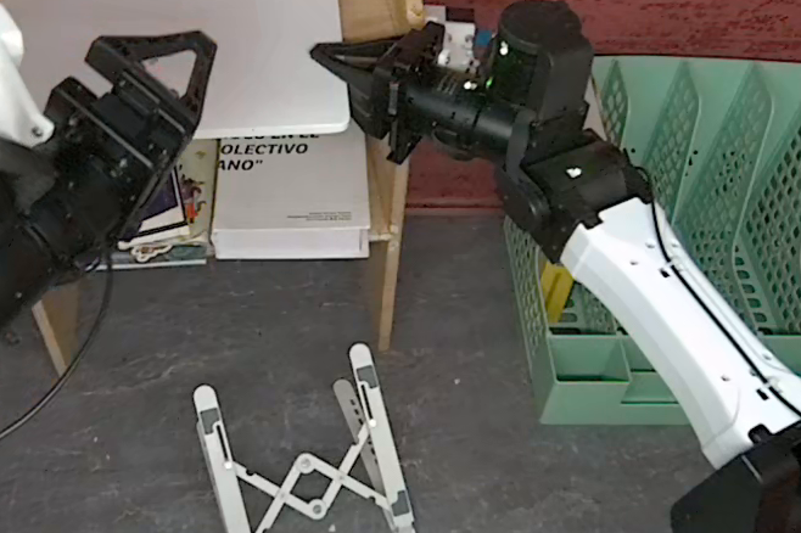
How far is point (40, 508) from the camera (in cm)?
95.5
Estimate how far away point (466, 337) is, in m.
1.102
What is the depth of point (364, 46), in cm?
72.3
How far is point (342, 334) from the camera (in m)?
1.109
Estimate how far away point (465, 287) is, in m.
1.156
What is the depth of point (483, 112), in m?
0.664
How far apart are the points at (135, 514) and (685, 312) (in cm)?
62.3
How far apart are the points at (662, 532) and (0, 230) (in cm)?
80.0
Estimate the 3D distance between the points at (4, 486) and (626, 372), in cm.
69.5
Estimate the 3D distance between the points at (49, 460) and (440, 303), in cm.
51.2
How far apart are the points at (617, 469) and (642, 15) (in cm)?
52.5
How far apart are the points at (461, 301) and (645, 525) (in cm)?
34.6
